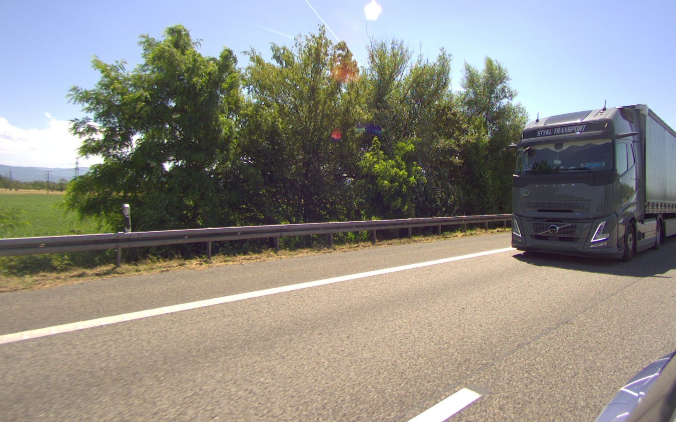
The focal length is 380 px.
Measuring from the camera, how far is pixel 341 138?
1668cm

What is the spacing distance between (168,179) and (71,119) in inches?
115

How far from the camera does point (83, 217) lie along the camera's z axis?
10862 millimetres

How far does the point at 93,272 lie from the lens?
737cm

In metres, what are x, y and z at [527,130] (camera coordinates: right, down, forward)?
(5.34, -2.18, 10.97)

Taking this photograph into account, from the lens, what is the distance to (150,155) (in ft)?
36.0

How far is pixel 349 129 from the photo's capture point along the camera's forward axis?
63.4ft

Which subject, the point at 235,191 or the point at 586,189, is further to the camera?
the point at 235,191

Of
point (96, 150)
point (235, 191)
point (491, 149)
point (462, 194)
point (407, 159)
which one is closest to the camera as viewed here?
point (96, 150)

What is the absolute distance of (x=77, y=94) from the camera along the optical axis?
995 centimetres

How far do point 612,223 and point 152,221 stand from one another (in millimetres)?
11580

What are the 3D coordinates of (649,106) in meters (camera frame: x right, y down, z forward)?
(8.61, -2.80, 10.82)

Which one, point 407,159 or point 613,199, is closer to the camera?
point 613,199

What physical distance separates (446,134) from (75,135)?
18.9m

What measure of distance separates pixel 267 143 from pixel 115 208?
5446 millimetres

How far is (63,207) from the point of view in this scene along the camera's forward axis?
10.7 meters

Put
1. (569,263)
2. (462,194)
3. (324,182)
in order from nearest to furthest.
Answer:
(569,263) → (324,182) → (462,194)

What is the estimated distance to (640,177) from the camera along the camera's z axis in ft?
33.6

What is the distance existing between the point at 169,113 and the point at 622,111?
12125 mm

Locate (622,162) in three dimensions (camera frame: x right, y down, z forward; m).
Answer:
(6.64, -1.10, 9.19)

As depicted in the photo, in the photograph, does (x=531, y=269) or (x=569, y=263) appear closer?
(x=531, y=269)

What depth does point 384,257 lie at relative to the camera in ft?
32.5

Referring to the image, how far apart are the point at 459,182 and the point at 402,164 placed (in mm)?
7124
